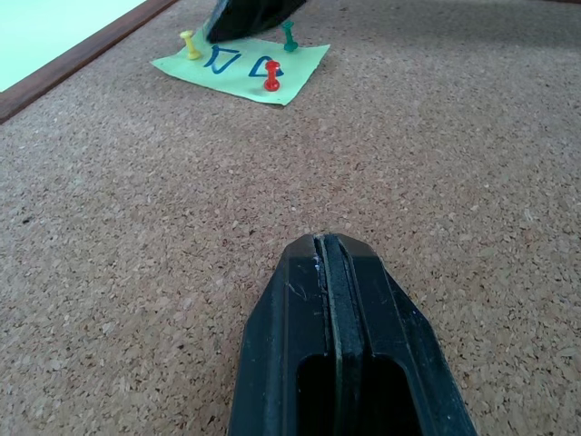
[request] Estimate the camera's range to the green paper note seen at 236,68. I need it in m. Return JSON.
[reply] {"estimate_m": 0.184}
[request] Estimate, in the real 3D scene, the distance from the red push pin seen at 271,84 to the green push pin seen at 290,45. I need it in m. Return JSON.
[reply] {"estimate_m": 0.036}
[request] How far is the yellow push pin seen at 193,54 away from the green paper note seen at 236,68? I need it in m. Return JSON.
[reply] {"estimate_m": 0.028}
